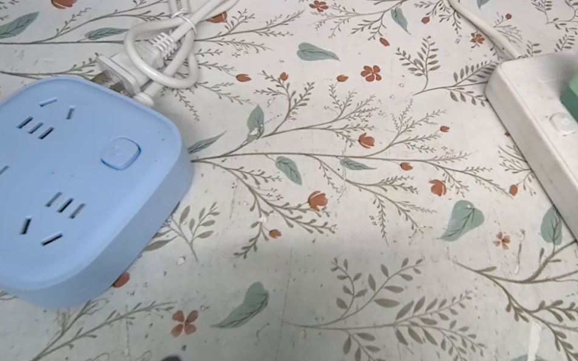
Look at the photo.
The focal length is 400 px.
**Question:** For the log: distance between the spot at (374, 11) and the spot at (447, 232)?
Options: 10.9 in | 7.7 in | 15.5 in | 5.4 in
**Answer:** 7.7 in

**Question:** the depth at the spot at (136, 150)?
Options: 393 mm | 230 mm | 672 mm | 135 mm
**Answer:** 230 mm

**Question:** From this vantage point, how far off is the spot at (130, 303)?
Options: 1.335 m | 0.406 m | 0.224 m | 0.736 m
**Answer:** 0.224 m

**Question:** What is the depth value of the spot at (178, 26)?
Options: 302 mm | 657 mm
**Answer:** 302 mm

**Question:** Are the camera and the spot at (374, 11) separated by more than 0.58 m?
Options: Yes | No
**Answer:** No

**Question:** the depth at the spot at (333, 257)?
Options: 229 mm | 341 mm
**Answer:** 229 mm

